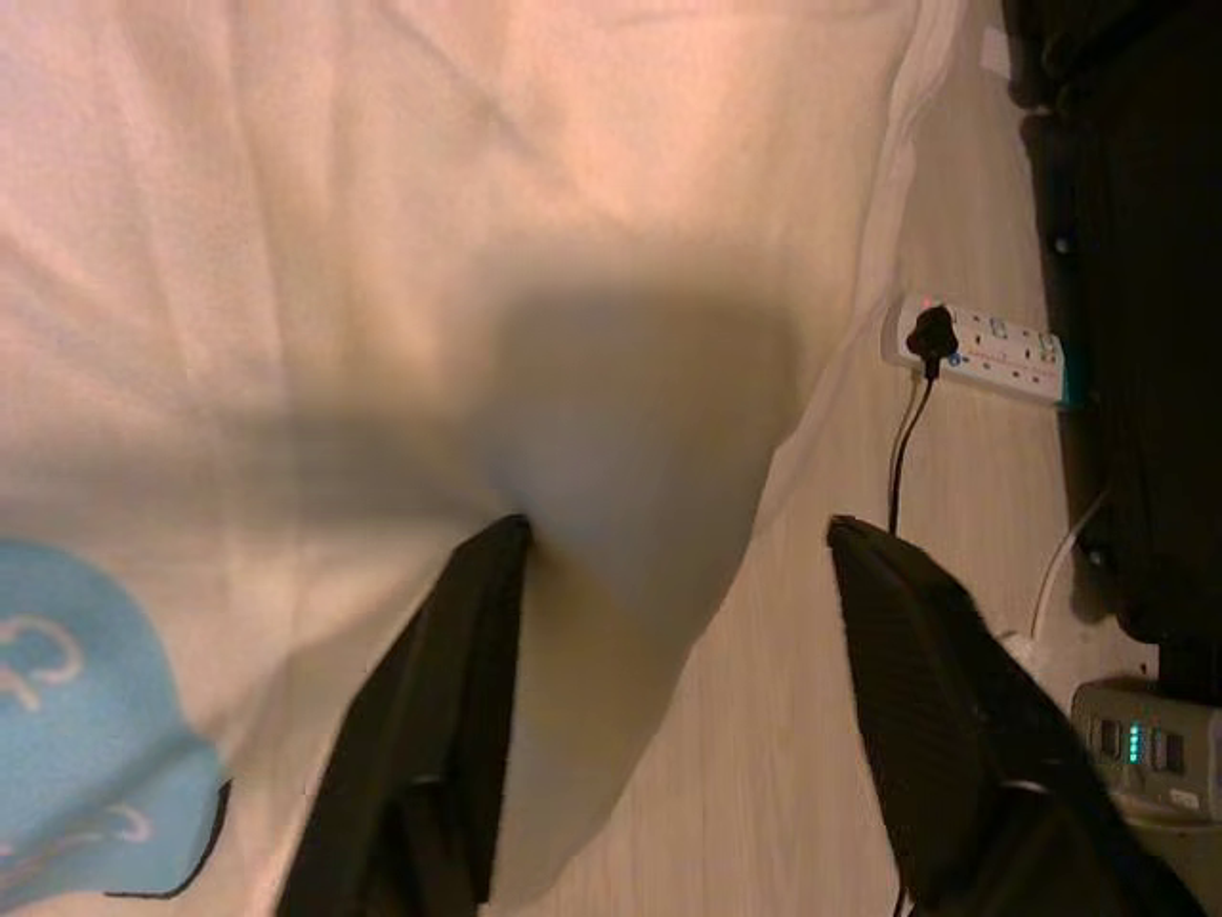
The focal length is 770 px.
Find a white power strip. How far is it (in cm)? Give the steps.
Location: (1007, 358)
Edge pixels: (976, 384), (994, 317)
Size in pixels = sqrt((994 - 976)^2 + (384 - 317)^2) = 69 px
Real size: about 6.2 cm
Depth = focal length * real size / size in pixels = 770 * 6.2 / 69 = 69.2 cm
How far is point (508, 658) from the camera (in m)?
0.087
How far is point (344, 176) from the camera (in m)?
0.094
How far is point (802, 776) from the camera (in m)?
0.541
